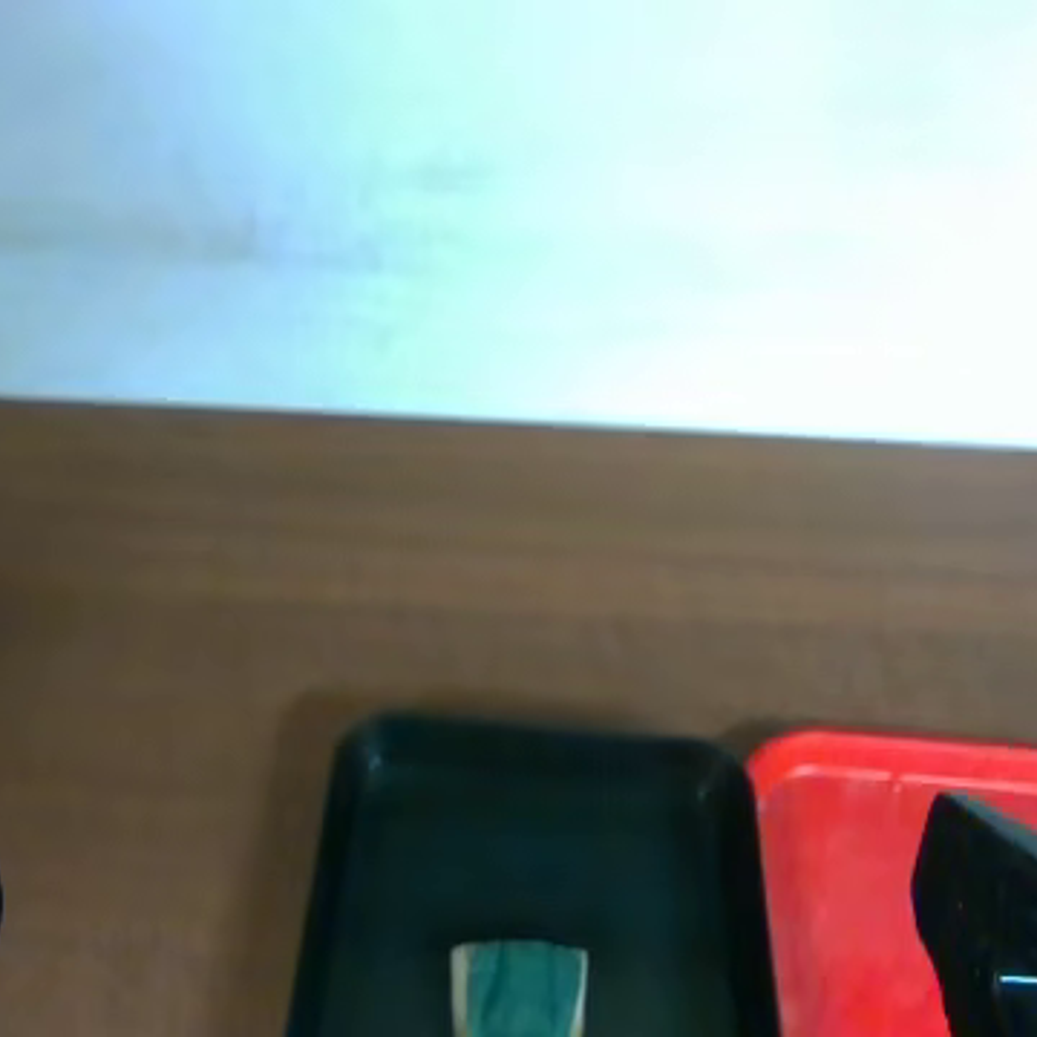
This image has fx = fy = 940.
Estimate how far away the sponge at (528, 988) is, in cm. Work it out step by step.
Actual size ~ 5.3 cm
Edge pixels: (453, 988), (586, 988)
Size in the image = 586 - 453 = 133 px
Depth = focal length * actual size / size in the image = 940 * 5.3 / 133 = 37.5 cm
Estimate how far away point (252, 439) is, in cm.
60.7
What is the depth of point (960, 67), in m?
0.43
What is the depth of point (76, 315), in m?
0.57
